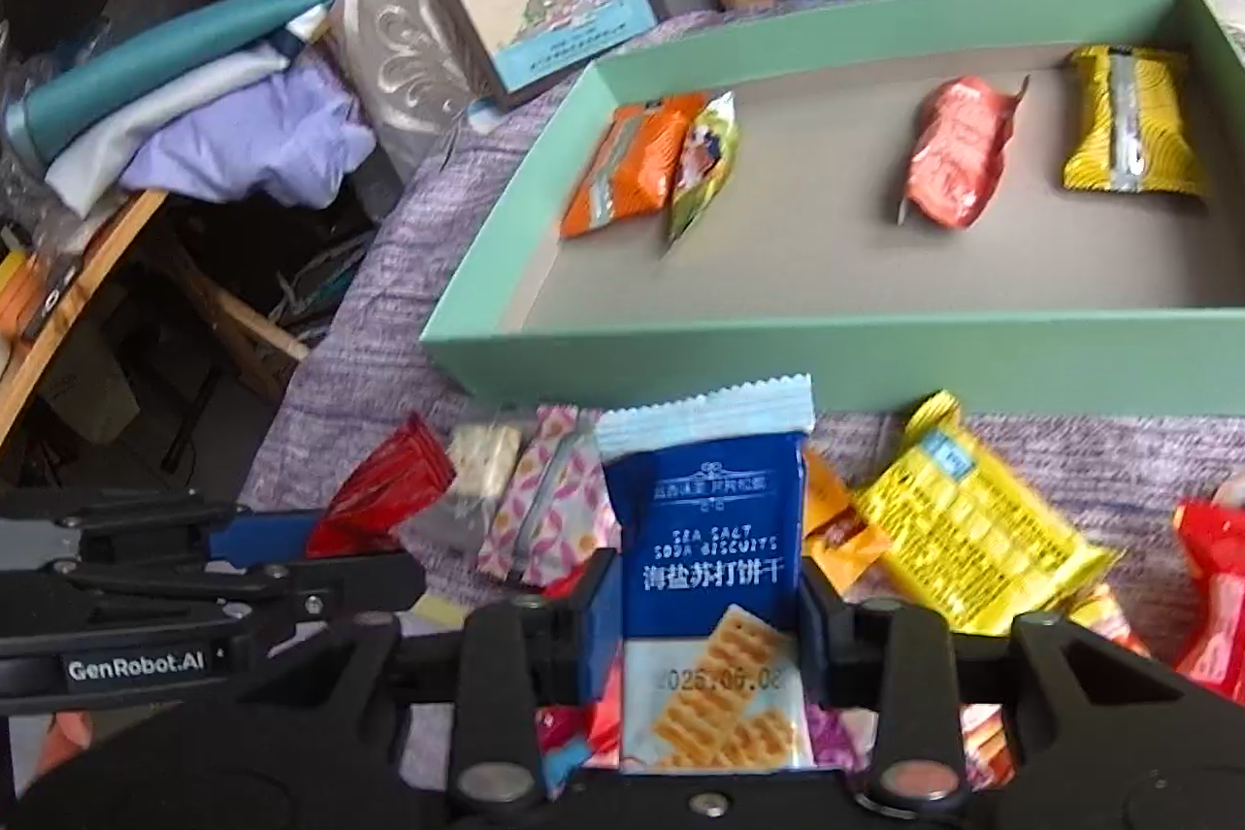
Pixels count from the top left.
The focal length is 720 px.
Compared with the spot now at the image centre, does the shallow mint-green box at (890, 331) slip out of the picture later or earlier when the camera turns left?

earlier

Which way should a virtual pan shift the view, right or left, so that the yellow snack pack at (981, 550) drifts toward the edge?

left

Before grasping, the arm should get the shallow mint-green box at (890, 331) into the image centre. Should the camera yaw left or right?

right

